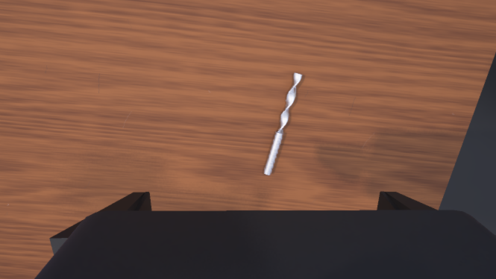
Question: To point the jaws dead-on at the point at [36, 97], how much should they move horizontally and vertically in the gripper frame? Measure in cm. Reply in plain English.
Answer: Aligning the claw with the point at [36, 97] in the tool frame takes 18.5 cm to the left and 1.7 cm up.

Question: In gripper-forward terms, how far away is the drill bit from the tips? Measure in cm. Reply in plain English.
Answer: In the pointing direction, the distance still to close between the jaws and the drill bit is 15.9 cm.

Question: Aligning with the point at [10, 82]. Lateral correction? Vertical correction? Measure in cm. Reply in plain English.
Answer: The end effector points straight at the point at [10, 82] after shifting 20.3 cm to the left and 2.9 cm up.

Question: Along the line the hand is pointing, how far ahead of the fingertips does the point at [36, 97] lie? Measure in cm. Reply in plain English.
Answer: Depth-wise, along the approach, the point at [36, 97] lies in front of the fingers by 16.3 cm.

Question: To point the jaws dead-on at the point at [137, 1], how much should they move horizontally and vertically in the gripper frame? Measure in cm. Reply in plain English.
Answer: Before approaching the point at [137, 1], the arm must first move 9.0 cm to the left and 8.9 cm up.

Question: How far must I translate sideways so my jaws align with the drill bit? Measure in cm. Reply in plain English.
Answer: The lateral shift required before the jaws line up with the drill bit is 2.5 cm to the right.

